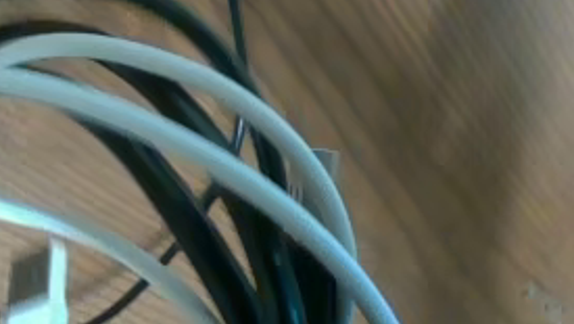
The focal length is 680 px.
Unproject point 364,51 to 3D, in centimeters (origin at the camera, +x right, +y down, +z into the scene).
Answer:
(3.6, -5.1, 31.2)

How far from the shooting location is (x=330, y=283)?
0.09 meters

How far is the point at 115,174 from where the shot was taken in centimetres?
26.1

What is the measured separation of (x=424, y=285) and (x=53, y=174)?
0.783 ft

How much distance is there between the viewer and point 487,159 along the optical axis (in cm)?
39.7

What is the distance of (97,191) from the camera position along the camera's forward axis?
0.848ft

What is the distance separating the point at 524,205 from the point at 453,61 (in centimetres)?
13.8

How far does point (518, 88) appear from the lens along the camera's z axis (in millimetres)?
391

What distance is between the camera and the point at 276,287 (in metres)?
0.09

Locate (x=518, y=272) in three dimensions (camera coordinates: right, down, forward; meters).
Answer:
(0.159, 0.075, 0.463)

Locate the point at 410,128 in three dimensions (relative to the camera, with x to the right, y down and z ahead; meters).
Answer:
(0.063, -0.017, 0.348)

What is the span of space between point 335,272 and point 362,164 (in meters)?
0.25

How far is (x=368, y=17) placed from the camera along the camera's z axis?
30.7 cm

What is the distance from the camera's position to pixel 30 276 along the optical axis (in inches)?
9.78

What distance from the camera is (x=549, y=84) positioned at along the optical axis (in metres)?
0.41

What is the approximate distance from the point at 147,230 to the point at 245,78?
0.07 m

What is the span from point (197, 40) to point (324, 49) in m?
0.06

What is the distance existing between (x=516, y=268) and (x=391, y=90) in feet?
0.65
